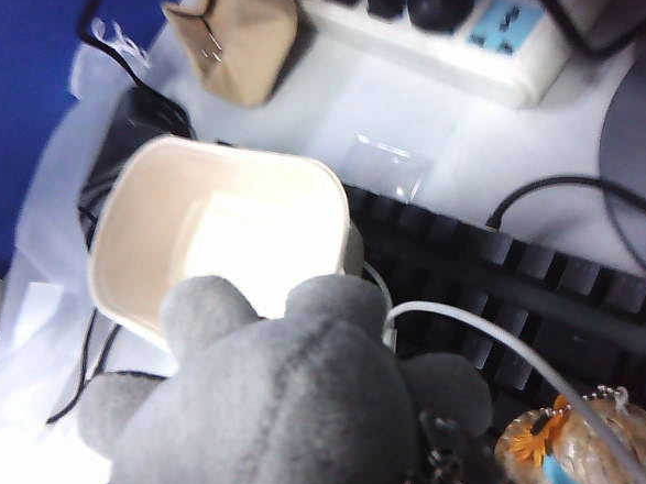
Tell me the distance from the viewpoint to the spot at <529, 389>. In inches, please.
About 9 in.

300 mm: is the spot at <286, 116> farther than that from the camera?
Yep.

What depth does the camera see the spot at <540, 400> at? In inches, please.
About 8 in.

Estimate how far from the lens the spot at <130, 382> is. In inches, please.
About 4 in.

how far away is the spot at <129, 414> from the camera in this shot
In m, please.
About 0.11 m.

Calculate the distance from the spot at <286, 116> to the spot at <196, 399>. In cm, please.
About 35 cm.

